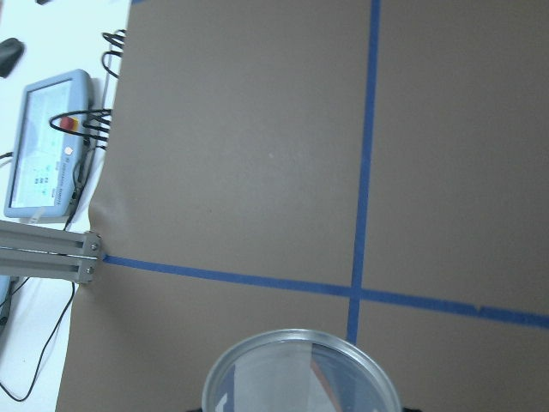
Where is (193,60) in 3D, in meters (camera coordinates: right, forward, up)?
(-0.117, 0.572, 0.211)

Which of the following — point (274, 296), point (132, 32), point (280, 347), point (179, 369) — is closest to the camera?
point (280, 347)

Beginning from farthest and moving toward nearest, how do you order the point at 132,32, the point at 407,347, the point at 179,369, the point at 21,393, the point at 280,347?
the point at 21,393 > the point at 132,32 > the point at 179,369 > the point at 407,347 > the point at 280,347

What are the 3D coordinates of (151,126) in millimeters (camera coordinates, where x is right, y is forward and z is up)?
(-180, 583, 119)

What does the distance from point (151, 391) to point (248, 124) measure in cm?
34.2

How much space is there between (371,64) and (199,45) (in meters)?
0.268

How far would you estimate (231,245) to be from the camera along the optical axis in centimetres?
46.6

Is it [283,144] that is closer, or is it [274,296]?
[274,296]

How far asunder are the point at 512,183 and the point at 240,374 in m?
0.284

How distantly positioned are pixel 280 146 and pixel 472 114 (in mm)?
202

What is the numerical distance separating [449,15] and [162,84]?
0.393 m

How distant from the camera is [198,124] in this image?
21.19 inches

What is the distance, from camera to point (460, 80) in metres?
0.383

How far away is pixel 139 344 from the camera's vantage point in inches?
19.47

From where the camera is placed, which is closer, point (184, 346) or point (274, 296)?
point (274, 296)

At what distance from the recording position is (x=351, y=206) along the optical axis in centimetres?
40.6

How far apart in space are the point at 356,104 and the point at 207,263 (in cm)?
25.0

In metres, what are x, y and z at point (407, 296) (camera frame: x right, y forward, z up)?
(0.120, 0.360, -0.080)

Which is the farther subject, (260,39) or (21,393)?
(21,393)

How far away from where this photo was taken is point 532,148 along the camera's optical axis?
340mm

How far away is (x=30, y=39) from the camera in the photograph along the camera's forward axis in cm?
104.9

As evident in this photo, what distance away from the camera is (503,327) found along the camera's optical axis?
0.319 meters

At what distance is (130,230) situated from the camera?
55.1 cm
